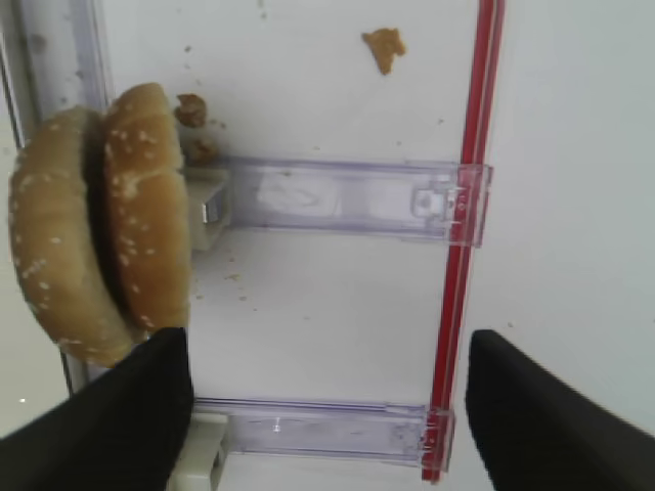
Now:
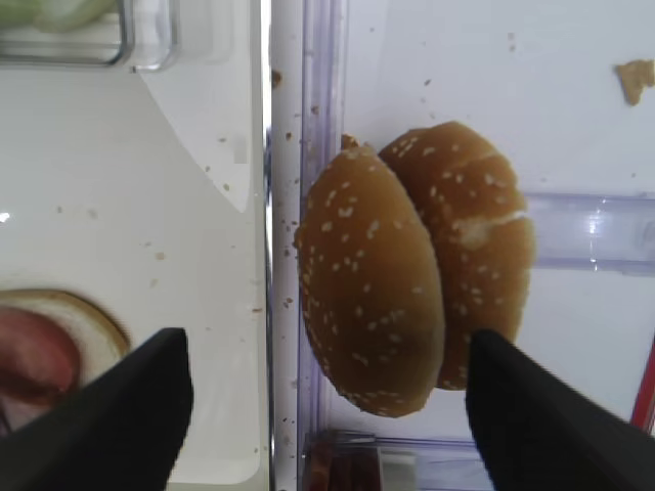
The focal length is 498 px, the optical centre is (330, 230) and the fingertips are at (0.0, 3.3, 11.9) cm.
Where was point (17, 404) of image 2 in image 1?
out of view
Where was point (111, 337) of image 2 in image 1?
out of view
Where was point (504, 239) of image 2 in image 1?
[151, 193]
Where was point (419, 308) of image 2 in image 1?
[60, 257]
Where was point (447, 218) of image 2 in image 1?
[112, 173]
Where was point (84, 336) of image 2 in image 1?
out of view
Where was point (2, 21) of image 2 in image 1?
out of view
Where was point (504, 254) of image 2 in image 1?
[151, 207]
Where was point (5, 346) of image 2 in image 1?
out of view
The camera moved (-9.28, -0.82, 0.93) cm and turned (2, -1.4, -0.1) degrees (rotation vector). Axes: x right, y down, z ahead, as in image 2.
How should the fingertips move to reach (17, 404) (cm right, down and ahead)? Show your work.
In image 1: out of view, so can't triangulate
Depth by eye ≈ 21.2 cm
Right of the camera ≈ -13.2 cm
Down from the camera ≈ 7.3 cm
Offset = (right, down, depth) − fingertips = (-13.2, 7.3, 21.2) − (0.0, 3.3, 11.9) = (-13.2, 4.0, 9.3) cm
Between the fingers? no
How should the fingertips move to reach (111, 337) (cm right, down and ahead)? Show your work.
In image 1: out of view, so can't triangulate
Depth by eye ≈ 23.2 cm
Right of the camera = (x − centre x) × depth / focal length = (111 − 330) × 23.2 / 498 = -10.2 cm
Down from the camera = (y − centre y) × depth / focal length = (337 − 230) × 23.2 / 498 = 5.0 cm
Offset = (right, down, depth) − fingertips = (-10.2, 5.0, 23.2) − (0.0, 3.3, 11.9) = (-10.2, 1.7, 11.3) cm
Between the fingers? no
